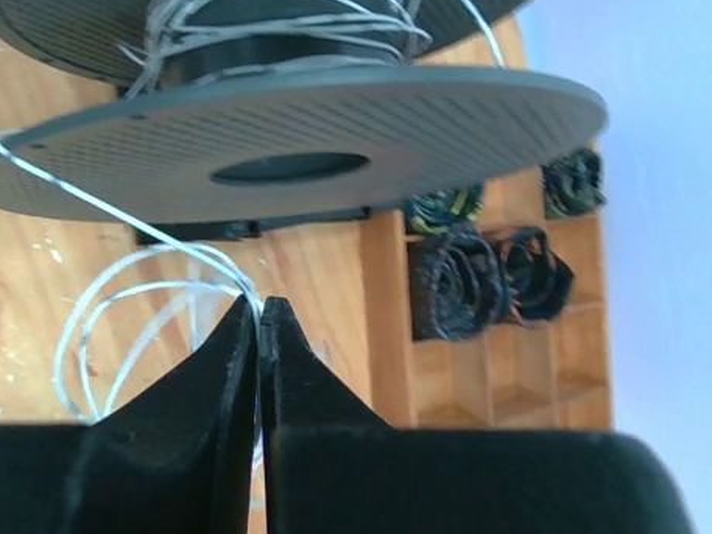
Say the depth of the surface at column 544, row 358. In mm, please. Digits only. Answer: 647
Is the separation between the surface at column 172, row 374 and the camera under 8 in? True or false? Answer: True
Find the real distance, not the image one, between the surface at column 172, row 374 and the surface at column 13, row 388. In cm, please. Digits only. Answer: 36.0
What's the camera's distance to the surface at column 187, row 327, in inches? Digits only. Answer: 18.4
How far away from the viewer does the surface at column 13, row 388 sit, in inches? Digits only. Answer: 15.7
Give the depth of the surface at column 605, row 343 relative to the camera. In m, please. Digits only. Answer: 0.691
